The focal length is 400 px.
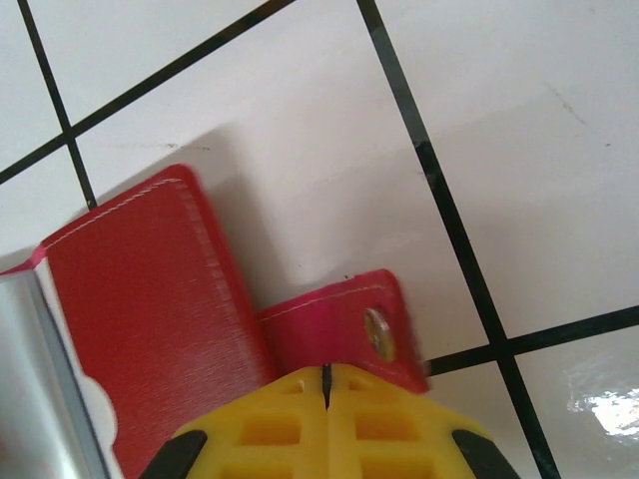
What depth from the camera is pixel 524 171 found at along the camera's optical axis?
8.6 centimetres

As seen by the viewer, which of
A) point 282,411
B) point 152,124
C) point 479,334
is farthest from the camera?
point 152,124

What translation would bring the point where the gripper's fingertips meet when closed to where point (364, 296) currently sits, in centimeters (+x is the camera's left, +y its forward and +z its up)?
(-0.9, 0.3, 2.1)

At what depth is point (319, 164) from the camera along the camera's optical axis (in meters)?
0.101

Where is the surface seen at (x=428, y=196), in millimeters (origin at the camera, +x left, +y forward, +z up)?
(-26, 93, 11)

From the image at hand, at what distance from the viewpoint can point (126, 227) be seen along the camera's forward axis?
0.334 ft

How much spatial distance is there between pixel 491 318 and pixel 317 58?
7.6 centimetres

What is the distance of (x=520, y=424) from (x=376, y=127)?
7.7 cm

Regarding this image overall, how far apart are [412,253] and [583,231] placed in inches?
1.43

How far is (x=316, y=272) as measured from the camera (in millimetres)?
103

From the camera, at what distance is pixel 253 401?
0.075 metres

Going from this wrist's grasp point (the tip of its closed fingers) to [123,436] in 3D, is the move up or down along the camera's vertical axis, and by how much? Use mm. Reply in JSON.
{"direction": "down", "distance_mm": 20}

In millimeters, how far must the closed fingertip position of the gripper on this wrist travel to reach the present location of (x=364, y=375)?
13

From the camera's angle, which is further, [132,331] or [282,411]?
[132,331]

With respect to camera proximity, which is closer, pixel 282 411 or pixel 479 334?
pixel 282 411

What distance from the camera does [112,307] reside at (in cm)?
10.6

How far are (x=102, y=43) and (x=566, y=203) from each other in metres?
0.135

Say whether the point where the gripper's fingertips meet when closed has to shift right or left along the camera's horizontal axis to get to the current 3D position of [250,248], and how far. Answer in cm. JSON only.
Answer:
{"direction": "left", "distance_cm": 2.1}

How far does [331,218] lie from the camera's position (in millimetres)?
101

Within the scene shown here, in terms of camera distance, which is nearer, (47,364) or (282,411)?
(282,411)

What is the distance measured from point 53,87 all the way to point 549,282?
15.5 centimetres

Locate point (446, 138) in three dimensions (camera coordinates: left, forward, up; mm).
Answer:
(-29, 91, 24)

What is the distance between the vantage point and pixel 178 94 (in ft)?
0.369

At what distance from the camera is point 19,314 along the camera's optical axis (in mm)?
122

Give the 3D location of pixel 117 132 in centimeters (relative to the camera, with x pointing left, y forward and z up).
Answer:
(6.2, 12.0, 3.4)

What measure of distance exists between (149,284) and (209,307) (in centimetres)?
1.8

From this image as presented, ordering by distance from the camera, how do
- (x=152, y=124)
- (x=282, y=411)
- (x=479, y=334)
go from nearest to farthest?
1. (x=282, y=411)
2. (x=479, y=334)
3. (x=152, y=124)
